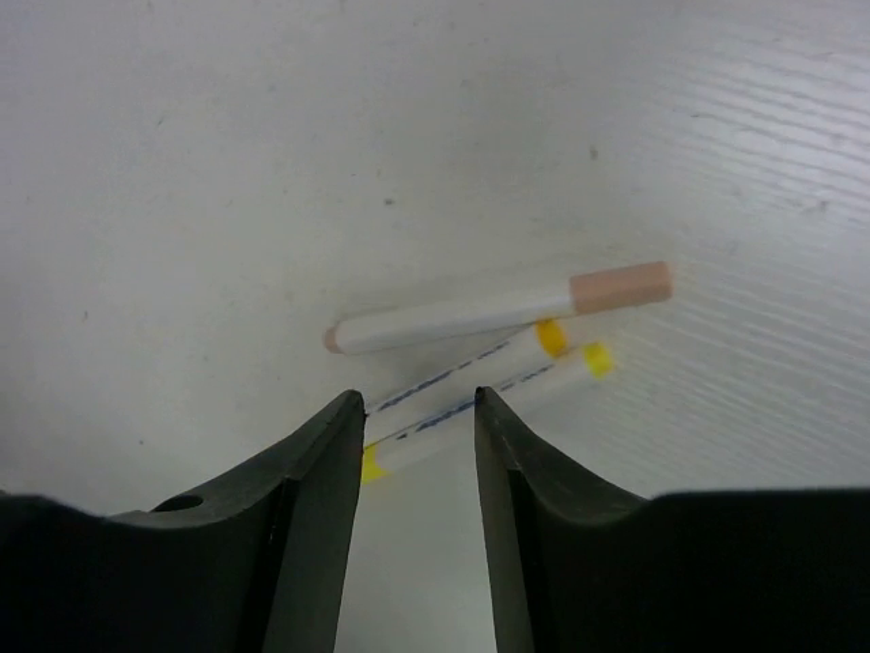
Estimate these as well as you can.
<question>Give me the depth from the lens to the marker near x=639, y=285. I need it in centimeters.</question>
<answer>17.0</answer>
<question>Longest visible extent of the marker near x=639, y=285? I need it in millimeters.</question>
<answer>124</answer>
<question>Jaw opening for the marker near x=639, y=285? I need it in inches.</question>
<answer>0.5</answer>
